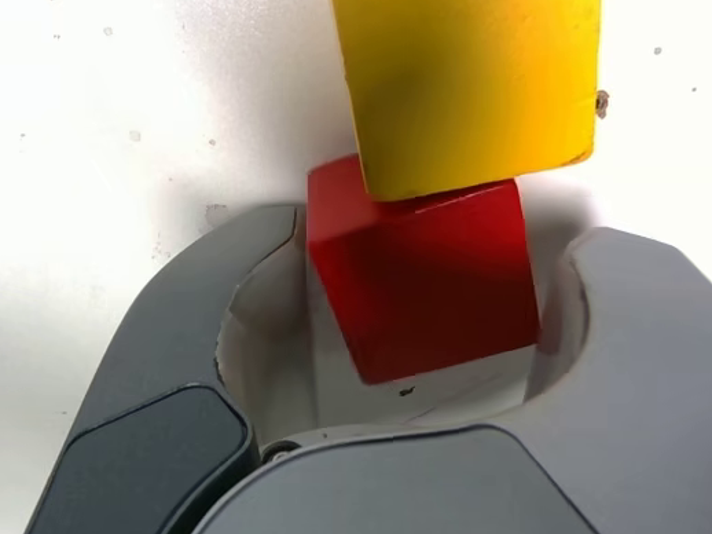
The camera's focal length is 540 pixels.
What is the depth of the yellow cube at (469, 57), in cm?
8.4
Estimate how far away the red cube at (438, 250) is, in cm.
10.3
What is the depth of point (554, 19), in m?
0.084
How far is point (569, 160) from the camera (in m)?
0.094
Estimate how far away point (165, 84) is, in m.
0.127
